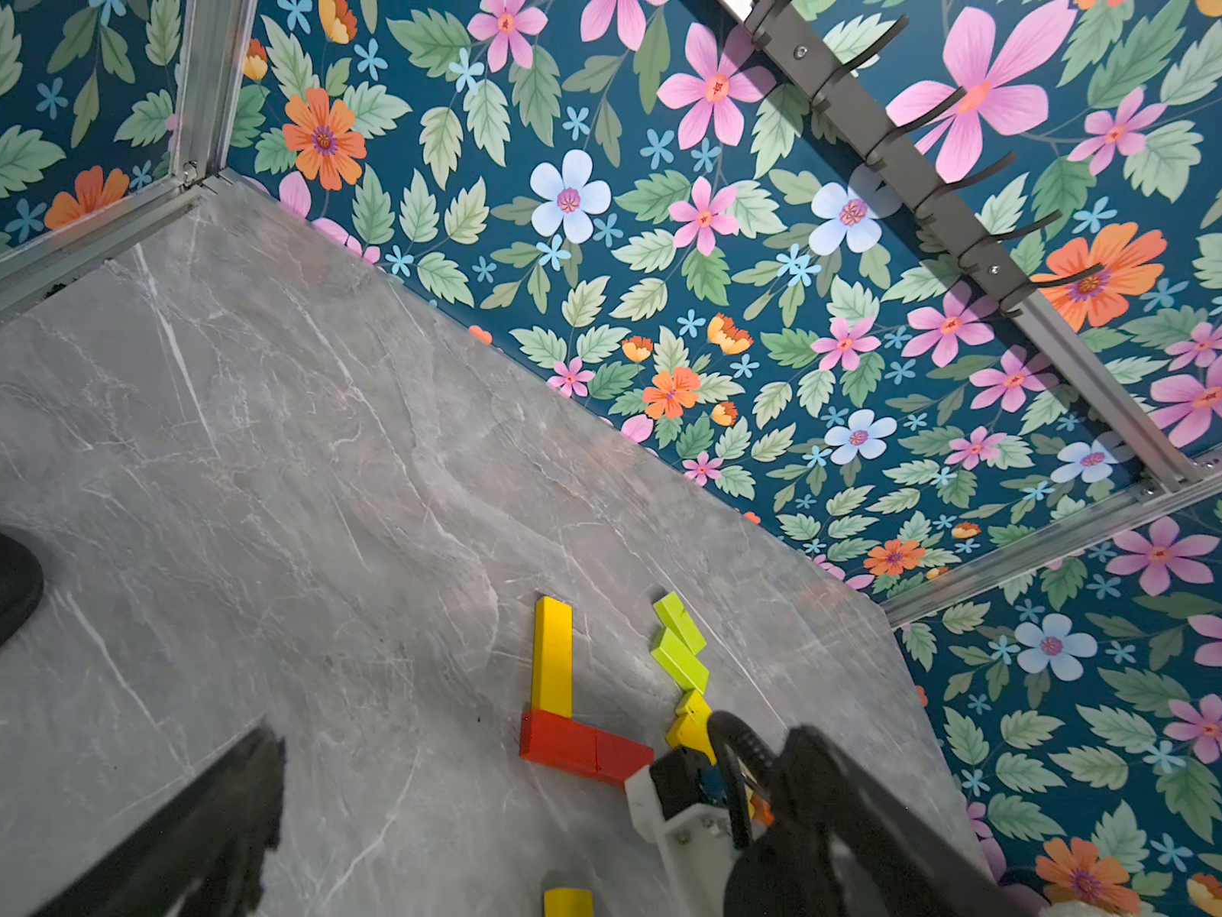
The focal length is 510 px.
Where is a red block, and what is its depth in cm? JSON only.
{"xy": [560, 743], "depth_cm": 37.1}
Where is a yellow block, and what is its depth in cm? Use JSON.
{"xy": [554, 616], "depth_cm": 43.1}
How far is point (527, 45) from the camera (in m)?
0.46
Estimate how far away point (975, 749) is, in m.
0.76
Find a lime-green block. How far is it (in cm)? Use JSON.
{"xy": [671, 654], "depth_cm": 48.6}
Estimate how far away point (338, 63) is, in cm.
48.1
